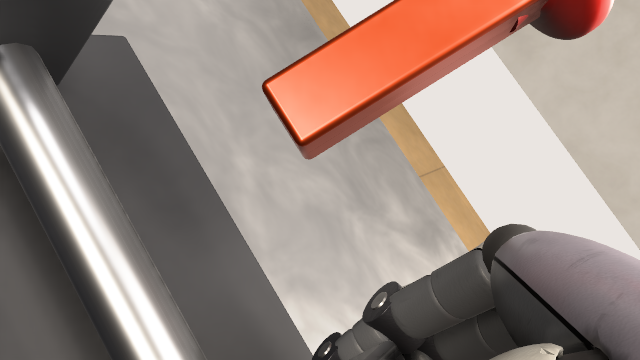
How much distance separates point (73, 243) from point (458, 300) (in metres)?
0.094

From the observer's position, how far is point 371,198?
0.426m

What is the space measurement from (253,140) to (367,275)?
115mm

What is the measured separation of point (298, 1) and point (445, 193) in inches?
83.45

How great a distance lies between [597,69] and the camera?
4251mm

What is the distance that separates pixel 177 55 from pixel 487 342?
287 mm

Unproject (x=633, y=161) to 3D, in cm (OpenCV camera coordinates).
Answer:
(233.0, -13.8, 422.5)

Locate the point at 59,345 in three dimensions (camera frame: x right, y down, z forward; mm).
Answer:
(-68, 43, 149)

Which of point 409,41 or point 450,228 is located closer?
point 409,41

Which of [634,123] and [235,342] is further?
[634,123]

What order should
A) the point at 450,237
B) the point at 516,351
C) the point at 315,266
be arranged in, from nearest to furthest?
the point at 516,351 → the point at 315,266 → the point at 450,237

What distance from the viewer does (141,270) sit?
143 mm

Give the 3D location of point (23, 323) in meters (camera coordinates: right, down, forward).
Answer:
(-0.076, 0.037, 0.146)

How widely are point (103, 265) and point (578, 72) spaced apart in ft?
15.495

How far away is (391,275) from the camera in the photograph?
0.389 metres

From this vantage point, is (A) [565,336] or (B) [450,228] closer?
(A) [565,336]

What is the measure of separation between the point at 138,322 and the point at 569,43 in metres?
4.739

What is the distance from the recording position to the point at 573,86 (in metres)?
4.362

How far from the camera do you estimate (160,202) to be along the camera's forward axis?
198 millimetres

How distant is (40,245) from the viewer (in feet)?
0.525

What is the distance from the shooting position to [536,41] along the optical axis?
4.452m

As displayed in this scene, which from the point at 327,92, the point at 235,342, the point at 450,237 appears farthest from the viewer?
the point at 450,237

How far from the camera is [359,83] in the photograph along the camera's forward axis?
13.9 cm
